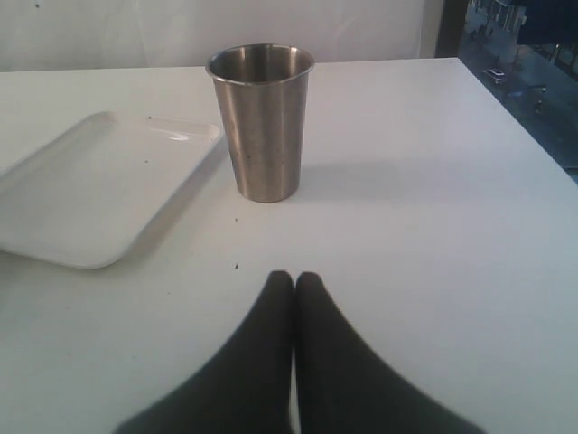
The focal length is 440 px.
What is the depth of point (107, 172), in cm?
46.4
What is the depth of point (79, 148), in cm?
50.7
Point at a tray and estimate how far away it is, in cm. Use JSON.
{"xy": [100, 181], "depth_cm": 45.0}
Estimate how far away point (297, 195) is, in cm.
42.4
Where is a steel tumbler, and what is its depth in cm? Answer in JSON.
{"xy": [263, 122], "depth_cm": 35.0}
